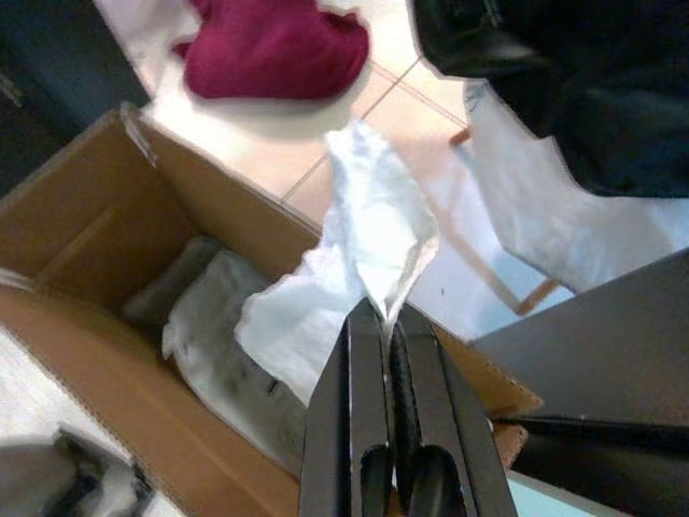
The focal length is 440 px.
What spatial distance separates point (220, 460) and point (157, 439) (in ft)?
0.29

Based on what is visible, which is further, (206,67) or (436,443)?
(206,67)

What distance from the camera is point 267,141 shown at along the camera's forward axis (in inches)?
34.37

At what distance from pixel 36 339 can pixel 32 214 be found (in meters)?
0.11

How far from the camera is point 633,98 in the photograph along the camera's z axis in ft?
1.03

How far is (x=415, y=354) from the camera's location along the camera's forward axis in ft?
0.27

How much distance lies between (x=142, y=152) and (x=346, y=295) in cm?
38.9

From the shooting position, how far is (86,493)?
0.39m

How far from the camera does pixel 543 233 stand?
21.30 inches

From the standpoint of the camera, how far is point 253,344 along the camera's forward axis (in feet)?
0.45

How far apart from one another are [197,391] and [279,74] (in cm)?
59.8

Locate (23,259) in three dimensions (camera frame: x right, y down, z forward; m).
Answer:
(-0.288, 0.005, 0.392)

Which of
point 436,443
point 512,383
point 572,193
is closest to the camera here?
point 436,443

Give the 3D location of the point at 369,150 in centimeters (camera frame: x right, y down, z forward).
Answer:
(0.7, -2.7, 11.3)

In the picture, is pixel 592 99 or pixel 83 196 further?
pixel 83 196

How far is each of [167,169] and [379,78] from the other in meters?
0.61

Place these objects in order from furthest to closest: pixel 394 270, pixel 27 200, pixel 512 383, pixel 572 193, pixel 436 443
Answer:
pixel 572 193 > pixel 27 200 > pixel 512 383 > pixel 394 270 > pixel 436 443

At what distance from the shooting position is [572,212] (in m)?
0.48

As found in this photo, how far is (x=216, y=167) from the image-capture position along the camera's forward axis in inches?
13.77

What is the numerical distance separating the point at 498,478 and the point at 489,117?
54.3cm

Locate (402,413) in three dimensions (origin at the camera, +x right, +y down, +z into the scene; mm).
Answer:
(10, 28, 76)

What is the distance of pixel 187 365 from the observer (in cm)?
48.3

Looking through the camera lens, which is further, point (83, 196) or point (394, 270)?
point (83, 196)
